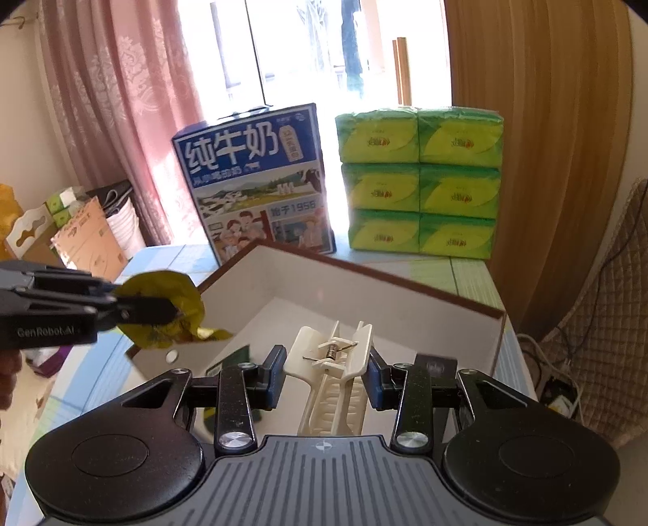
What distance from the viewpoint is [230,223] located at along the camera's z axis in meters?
0.49

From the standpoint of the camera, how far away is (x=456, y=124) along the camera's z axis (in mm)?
362

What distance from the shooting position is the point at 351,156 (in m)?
0.45

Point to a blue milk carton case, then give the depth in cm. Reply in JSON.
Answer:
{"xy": [259, 182], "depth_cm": 45.3}

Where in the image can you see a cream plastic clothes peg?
(329, 388)

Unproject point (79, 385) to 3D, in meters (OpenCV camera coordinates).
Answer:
(-0.434, 0.191, 0.384)

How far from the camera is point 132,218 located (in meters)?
1.33

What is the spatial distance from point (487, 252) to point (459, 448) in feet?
1.62

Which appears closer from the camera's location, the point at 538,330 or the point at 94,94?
the point at 538,330

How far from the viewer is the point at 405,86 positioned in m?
0.68

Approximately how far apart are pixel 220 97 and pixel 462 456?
154.2cm

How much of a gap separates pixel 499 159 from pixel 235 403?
0.46 m

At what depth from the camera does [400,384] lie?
92 millimetres

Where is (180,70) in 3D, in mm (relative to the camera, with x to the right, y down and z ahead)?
(-637, -931, 1001)

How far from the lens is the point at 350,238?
21.28 inches

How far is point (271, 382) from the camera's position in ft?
0.31

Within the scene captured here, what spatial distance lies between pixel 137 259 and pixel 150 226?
987 millimetres

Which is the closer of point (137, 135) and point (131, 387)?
point (131, 387)

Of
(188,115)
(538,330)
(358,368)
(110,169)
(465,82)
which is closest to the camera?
(358,368)
